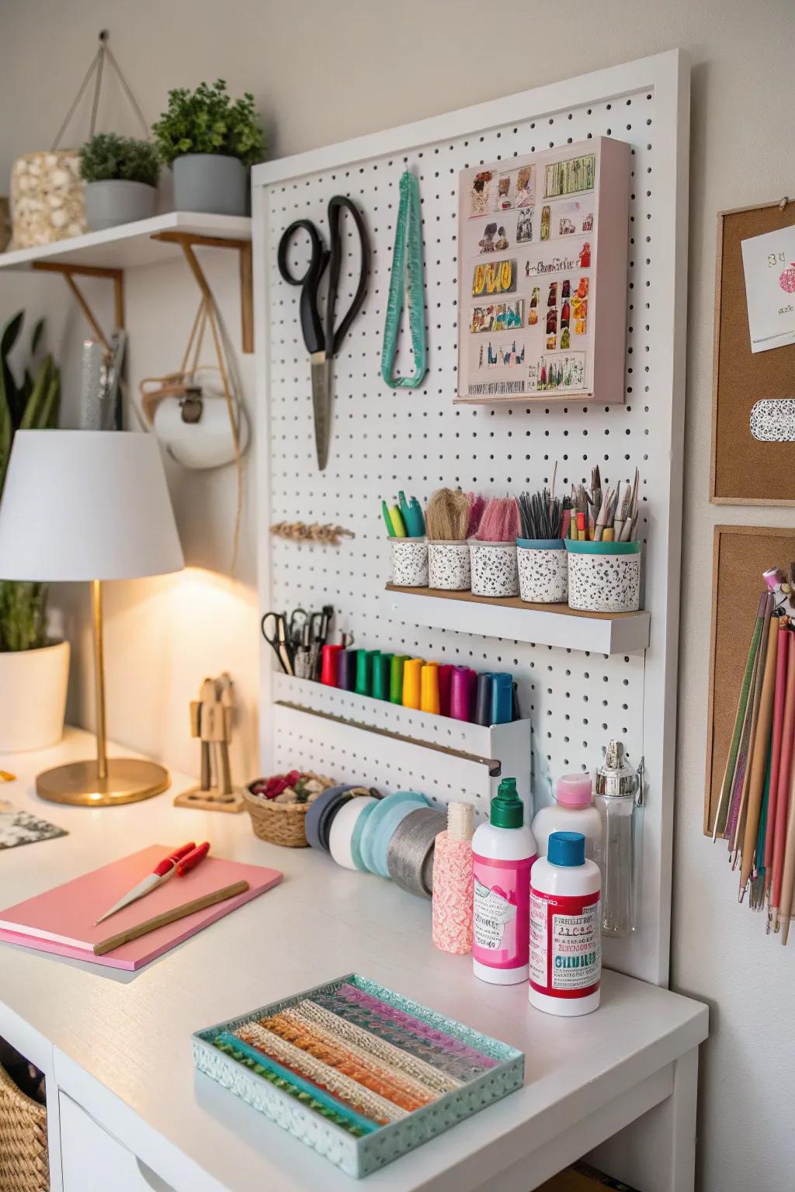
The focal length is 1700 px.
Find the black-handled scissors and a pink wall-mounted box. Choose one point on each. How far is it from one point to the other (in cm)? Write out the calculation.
Black-handled scissors: at (310, 304), depth ≈ 167.9 cm
Pink wall-mounted box: at (543, 275), depth ≈ 141.1 cm
Difference in the image plane ≈ 20.8 cm
Depth difference = 167.9 − 141.1 = 26.8 cm
Distance = √(difference in the image plane² + depth difference²) = √(20.8² + 26.8²) = 33.9 cm
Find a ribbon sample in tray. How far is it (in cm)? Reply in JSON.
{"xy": [358, 1069], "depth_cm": 124.4}
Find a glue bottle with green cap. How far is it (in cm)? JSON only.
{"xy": [503, 891], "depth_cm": 138.4}
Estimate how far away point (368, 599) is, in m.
1.686
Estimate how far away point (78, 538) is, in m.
1.786
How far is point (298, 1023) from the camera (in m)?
1.299
